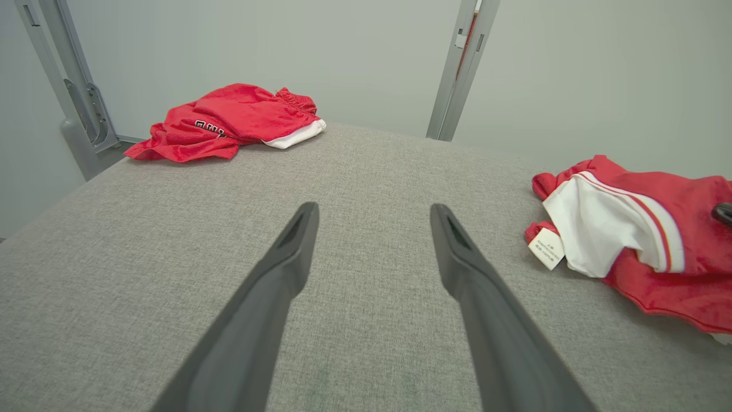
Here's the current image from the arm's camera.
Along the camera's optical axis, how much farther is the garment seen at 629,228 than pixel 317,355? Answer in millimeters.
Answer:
49 millimeters
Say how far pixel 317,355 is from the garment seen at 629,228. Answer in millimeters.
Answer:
251 millimeters
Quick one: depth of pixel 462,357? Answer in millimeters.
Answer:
171 millimeters
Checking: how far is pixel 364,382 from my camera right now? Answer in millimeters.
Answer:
155 millimeters
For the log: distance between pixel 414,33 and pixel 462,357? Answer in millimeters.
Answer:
651 millimeters
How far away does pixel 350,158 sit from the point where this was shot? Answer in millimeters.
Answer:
339 millimeters
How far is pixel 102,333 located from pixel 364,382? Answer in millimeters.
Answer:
156 millimeters
